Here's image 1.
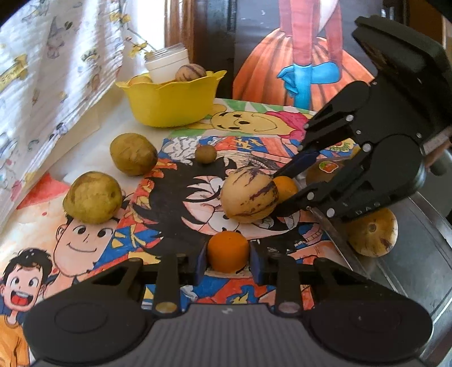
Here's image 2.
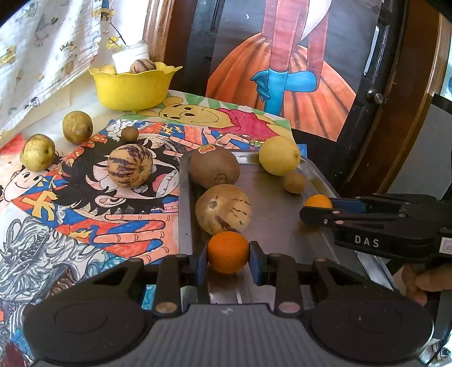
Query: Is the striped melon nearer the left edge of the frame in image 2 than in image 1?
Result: Yes.
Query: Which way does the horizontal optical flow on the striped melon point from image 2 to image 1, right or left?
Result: Right.
